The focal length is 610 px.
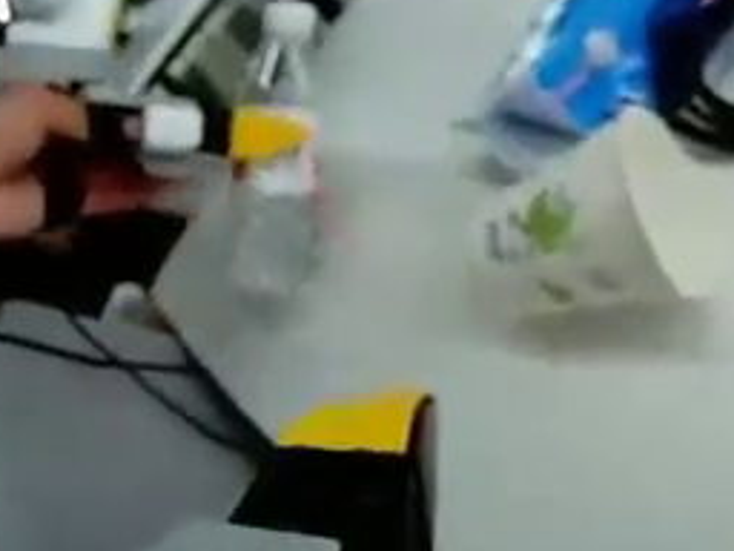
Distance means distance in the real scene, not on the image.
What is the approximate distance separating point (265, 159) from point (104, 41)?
11.3cm

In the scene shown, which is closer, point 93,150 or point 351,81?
point 93,150

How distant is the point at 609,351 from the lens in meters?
0.23

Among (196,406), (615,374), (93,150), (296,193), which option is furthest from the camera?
(196,406)

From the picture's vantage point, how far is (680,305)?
0.21 meters

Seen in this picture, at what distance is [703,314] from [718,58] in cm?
14.2

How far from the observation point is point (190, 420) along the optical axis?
0.41 m

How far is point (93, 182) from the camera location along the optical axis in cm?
33.6

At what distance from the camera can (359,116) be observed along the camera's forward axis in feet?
1.59

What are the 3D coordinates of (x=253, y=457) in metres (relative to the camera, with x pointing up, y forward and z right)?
(-0.119, 0.382, -0.080)

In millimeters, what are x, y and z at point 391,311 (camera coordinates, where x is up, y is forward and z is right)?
(-19, 334, 13)

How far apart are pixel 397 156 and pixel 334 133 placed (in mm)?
109

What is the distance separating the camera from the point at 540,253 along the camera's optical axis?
0.21 metres

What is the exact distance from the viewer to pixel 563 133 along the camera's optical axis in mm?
280

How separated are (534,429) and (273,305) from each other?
0.23 metres

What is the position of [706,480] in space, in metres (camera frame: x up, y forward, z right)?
(-0.075, 0.174, 0.105)

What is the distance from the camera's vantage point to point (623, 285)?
0.19 meters

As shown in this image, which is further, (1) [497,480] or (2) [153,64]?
(2) [153,64]

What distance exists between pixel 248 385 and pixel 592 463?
0.811 feet

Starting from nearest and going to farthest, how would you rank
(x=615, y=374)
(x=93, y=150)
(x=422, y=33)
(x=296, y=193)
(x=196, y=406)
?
(x=615, y=374), (x=93, y=150), (x=296, y=193), (x=196, y=406), (x=422, y=33)

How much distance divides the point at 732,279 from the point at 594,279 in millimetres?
57

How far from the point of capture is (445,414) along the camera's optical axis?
27.2 centimetres

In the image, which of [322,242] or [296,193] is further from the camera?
[322,242]
